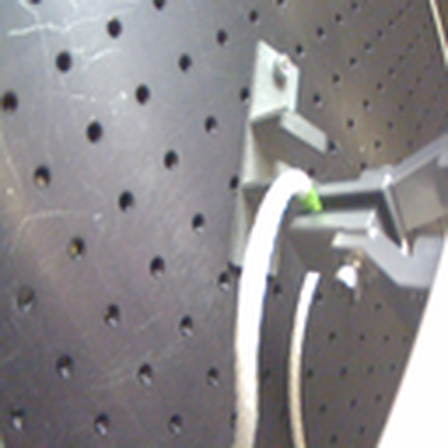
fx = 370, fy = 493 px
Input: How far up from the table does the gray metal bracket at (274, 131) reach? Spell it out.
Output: Three centimetres.
